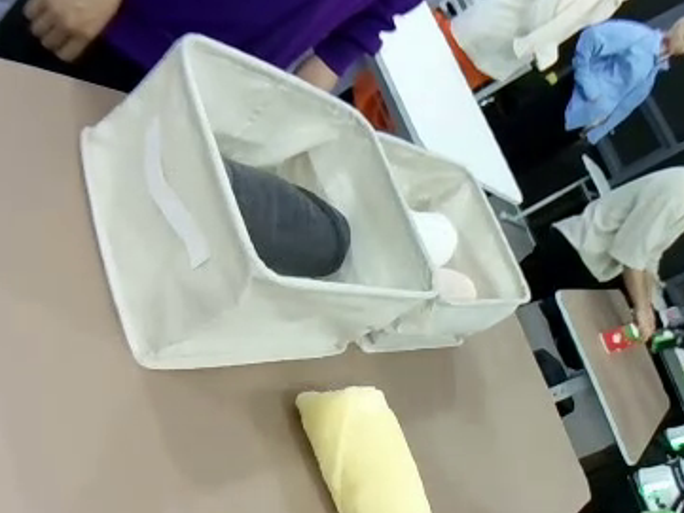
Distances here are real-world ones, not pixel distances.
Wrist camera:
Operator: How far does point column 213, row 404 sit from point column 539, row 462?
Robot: 0.637 metres
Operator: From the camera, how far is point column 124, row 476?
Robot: 0.433 metres
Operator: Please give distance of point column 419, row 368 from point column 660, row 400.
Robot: 1.989 metres
